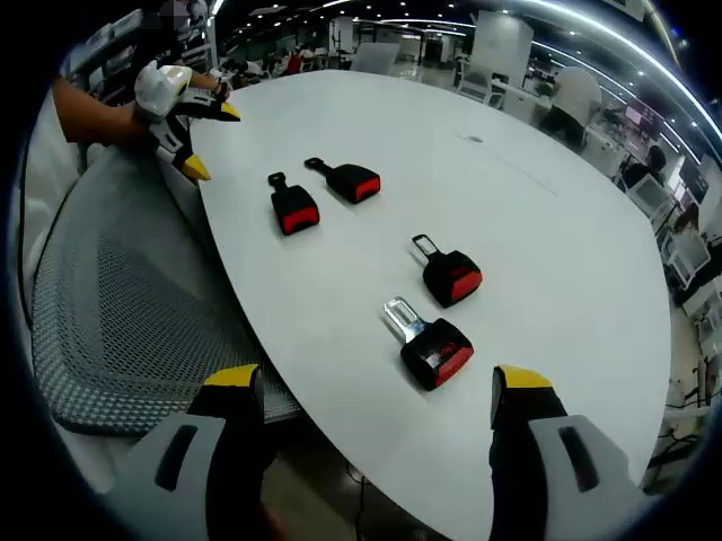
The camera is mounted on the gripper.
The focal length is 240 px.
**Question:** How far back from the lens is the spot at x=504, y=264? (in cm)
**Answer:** Approx. 25.9 centimeters.

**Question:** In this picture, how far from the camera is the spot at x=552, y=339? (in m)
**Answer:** Approx. 0.196 meters.

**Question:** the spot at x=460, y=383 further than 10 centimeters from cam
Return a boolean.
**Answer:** True

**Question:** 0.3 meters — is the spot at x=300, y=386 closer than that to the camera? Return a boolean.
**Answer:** True

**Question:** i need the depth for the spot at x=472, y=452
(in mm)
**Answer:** Approx. 137 millimeters.

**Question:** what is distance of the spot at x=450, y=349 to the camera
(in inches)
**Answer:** Approx. 6.8 inches.

